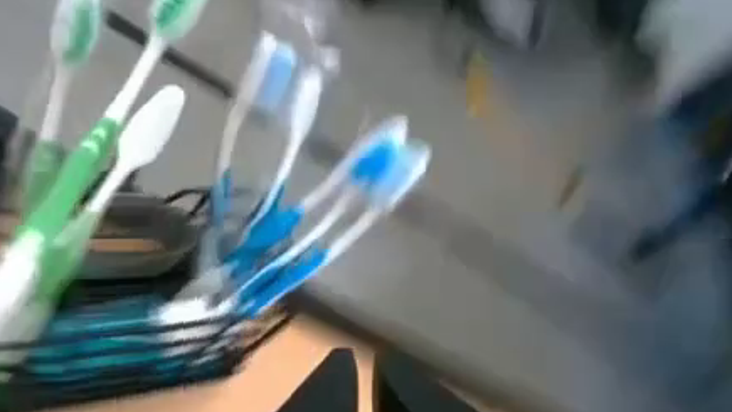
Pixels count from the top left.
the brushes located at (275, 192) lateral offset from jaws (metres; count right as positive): -0.03
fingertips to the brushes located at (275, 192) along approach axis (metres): 0.18
